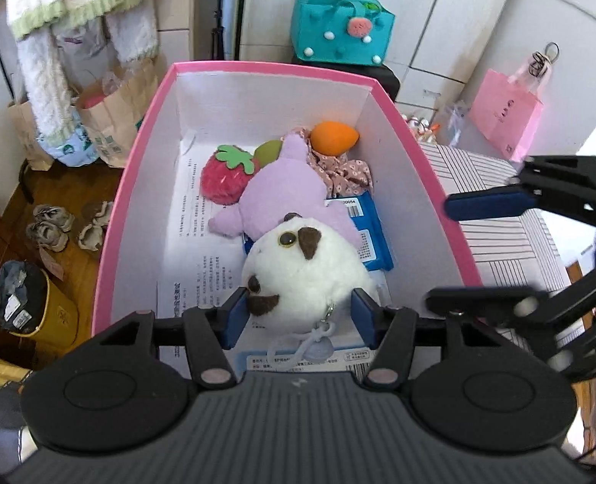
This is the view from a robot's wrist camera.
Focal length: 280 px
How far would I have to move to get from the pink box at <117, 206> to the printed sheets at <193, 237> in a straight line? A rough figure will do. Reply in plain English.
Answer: The real-world distance between the pink box at <117, 206> and the printed sheets at <193, 237> is approximately 5 inches.
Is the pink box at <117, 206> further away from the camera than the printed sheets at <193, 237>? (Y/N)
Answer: N.
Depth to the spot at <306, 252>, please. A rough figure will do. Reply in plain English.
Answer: Along the camera's viewing axis, the spot at <306, 252> is 6 inches out.
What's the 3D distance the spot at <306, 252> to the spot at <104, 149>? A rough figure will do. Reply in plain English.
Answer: The straight-line distance between the spot at <306, 252> and the spot at <104, 149> is 38 inches.
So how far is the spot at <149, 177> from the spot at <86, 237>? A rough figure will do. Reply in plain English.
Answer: As the crow flies, the spot at <149, 177> to the spot at <86, 237> is 37 inches.
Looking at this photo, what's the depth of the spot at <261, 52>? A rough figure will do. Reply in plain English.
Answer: Seen from the camera, the spot at <261, 52> lies at a depth of 33 inches.
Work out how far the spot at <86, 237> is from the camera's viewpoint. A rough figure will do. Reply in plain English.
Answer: The range from the camera to the spot at <86, 237> is 33 inches.
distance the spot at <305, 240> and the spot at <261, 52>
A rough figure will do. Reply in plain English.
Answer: Taking depth into account, the spot at <305, 240> and the spot at <261, 52> are 38 inches apart.
